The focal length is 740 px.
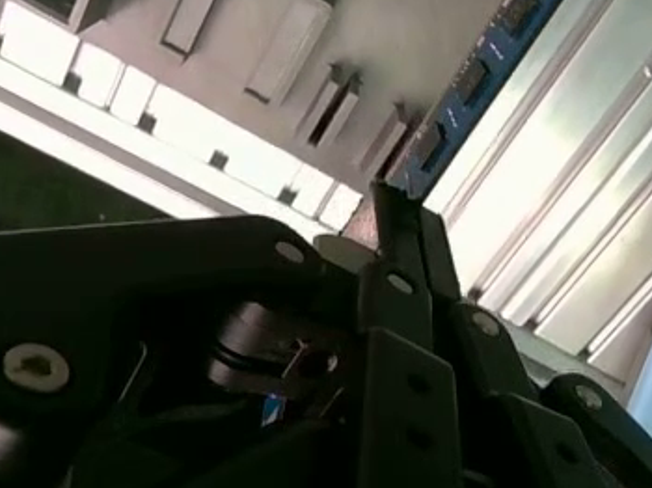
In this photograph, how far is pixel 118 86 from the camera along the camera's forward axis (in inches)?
14.54

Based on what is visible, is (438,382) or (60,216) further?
(60,216)

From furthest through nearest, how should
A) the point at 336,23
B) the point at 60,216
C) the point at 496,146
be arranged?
the point at 60,216
the point at 496,146
the point at 336,23

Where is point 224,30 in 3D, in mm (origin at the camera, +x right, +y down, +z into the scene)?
(-46, -98, 347)

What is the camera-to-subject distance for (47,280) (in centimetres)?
8.6

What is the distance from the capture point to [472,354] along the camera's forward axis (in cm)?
11.8

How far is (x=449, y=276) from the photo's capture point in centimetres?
14.1

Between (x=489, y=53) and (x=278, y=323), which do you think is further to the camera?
(x=489, y=53)

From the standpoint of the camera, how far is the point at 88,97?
0.374 meters

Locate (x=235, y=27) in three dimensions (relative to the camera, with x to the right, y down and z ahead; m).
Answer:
(-0.041, -0.099, 0.345)

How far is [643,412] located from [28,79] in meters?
0.366

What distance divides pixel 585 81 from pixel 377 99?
100 millimetres

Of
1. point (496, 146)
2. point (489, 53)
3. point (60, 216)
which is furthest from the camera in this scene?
point (60, 216)

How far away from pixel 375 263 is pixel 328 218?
0.883 ft

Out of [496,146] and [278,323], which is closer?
[278,323]

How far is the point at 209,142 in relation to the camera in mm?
380

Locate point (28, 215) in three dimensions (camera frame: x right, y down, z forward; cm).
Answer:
(-52.3, -5.0, 131.7)

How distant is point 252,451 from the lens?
0.266ft

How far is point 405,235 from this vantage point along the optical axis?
0.479 ft

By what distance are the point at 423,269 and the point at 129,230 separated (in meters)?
0.057

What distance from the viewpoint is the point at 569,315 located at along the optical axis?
1.361ft

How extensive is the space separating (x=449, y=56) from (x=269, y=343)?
0.875 ft

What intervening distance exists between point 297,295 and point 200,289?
0.018 meters
